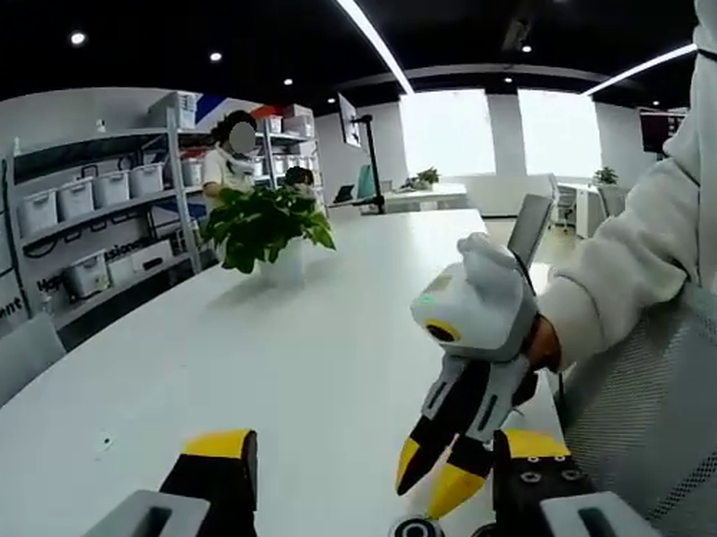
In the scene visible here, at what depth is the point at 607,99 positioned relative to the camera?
147.10 inches

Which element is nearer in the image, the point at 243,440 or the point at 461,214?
the point at 243,440

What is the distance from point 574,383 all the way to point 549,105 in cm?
609.7

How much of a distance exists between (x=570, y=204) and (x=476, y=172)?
71.26 inches

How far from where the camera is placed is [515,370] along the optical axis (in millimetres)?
176

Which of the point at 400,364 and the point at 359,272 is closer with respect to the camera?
the point at 400,364

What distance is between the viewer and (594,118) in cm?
397.8

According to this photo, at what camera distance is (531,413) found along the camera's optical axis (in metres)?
0.272

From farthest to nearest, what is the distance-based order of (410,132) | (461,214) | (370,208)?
(410,132)
(370,208)
(461,214)

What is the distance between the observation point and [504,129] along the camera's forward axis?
469.5cm

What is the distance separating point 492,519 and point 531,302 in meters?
0.185

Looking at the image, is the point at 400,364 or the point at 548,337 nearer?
the point at 548,337

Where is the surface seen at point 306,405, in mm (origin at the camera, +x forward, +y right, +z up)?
(358, -71, -175)

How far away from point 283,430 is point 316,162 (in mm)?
4888

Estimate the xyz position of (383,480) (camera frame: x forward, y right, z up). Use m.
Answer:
(0.233, 0.019, -0.199)

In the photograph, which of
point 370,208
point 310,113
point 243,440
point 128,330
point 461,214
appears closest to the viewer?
point 243,440

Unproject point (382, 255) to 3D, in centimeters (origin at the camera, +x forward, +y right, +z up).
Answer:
(101.6, 7.9, 4.4)

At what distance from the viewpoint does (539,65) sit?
135.94 inches

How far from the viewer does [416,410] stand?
0.322 meters

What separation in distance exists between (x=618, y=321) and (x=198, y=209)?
10.930 ft

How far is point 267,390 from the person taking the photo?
1.312ft

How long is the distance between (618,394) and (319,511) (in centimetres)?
31.9

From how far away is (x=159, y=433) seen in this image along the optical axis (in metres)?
0.314
